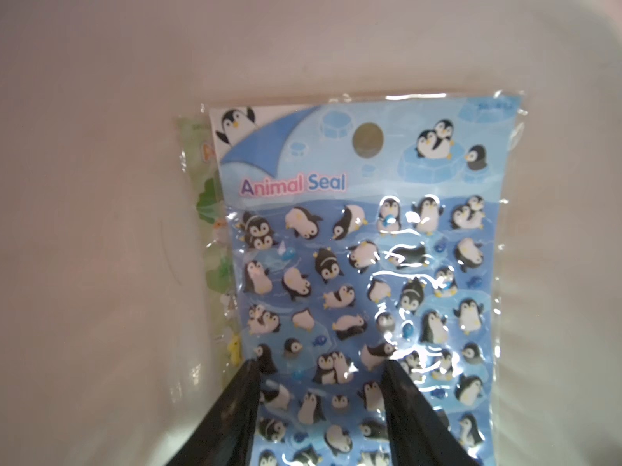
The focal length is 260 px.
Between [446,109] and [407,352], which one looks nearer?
[446,109]

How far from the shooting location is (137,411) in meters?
0.100

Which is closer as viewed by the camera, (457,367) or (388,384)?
(388,384)

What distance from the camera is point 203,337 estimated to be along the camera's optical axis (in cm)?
10.3

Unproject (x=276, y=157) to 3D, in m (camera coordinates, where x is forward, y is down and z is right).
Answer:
(0.092, -0.025, -0.012)

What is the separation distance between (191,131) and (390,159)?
71mm

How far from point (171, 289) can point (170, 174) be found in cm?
4.0

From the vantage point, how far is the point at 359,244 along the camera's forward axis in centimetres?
9.9

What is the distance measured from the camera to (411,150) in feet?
0.294

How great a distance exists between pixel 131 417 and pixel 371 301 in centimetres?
9.9

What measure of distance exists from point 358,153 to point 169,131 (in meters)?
0.067

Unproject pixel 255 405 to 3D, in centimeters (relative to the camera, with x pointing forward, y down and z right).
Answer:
(9.0, 5.5, -1.9)

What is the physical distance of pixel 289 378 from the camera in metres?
0.105

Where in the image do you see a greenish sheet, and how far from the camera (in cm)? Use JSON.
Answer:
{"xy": [215, 241], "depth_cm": 10.1}

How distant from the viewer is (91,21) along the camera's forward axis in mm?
86

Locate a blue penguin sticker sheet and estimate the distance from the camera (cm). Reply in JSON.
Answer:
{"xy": [358, 263], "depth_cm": 10.1}

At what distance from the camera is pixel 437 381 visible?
11.0cm

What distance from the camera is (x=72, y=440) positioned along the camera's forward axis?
0.318ft
